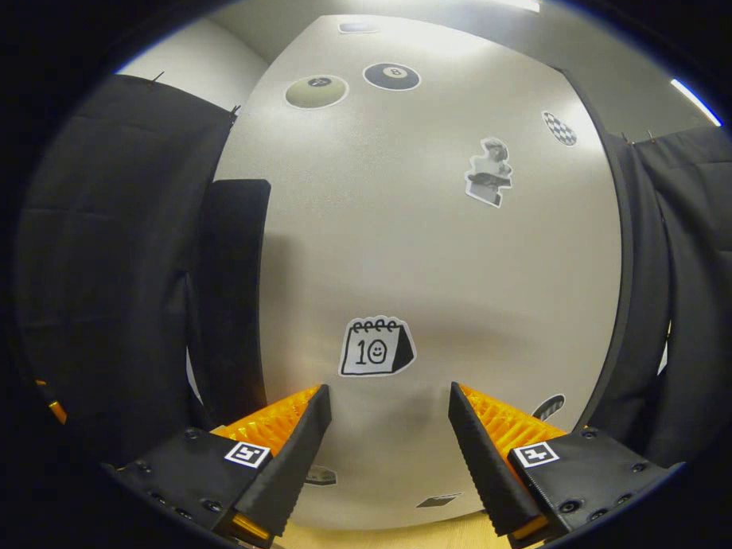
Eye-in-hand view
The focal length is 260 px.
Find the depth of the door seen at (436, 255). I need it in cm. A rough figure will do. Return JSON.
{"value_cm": 15}
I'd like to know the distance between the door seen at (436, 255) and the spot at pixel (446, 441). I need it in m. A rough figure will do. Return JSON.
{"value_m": 0.16}
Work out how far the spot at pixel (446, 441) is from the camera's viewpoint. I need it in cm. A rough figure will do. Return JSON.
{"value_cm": 15}
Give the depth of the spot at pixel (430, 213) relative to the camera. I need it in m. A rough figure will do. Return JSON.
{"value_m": 0.15}
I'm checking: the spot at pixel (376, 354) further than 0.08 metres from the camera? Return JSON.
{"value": true}
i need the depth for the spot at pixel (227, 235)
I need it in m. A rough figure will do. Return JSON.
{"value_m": 0.12}
